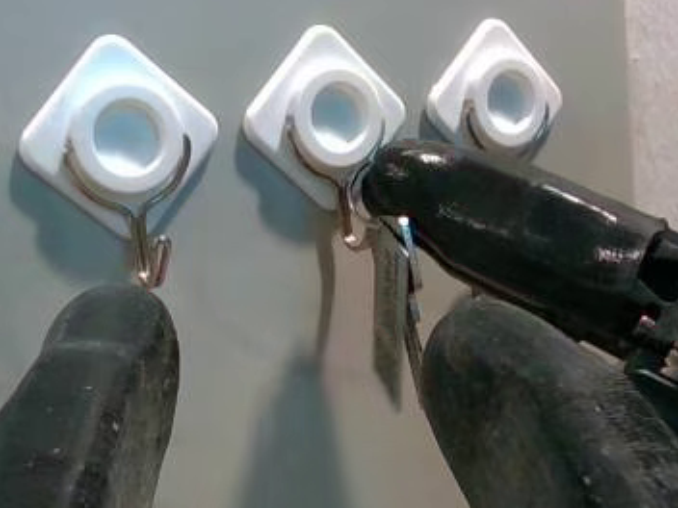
the point at (311, 401) distance from viewpoint (centimetres) = 22.6
the point at (480, 364) depth (centimetres) = 9.1
which nearer the point at (467, 326) vs the point at (488, 143) = point at (467, 326)
point-to-point distance the point at (644, 81)–the point at (467, 326) (centimetres) = 23.6
the point at (644, 81) distance from viewpoint (centimetres) = 30.3
Euclidean the point at (605, 14)–the point at (480, 364) (centimetres) = 22.9
depth to the point at (569, 85) (centimetres) = 27.6
distance the point at (488, 143) to the point at (569, 85) (centimetres) = 4.8
